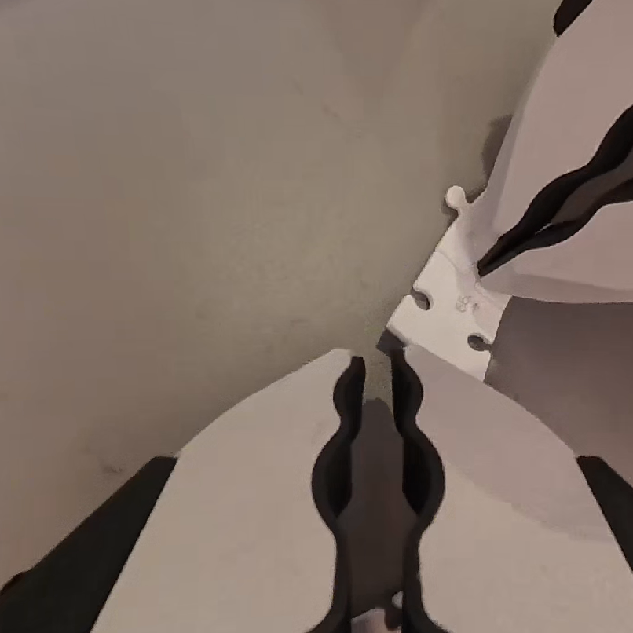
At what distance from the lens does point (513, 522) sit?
0.256 ft

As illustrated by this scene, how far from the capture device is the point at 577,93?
13.0 cm

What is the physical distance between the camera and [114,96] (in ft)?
0.56

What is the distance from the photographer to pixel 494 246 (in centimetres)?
15.6

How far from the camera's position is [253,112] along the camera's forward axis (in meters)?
0.17

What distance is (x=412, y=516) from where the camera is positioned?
0.493 ft

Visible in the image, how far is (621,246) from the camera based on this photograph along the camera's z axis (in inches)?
5.05

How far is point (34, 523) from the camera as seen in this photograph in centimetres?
14.0

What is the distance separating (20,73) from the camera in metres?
0.17
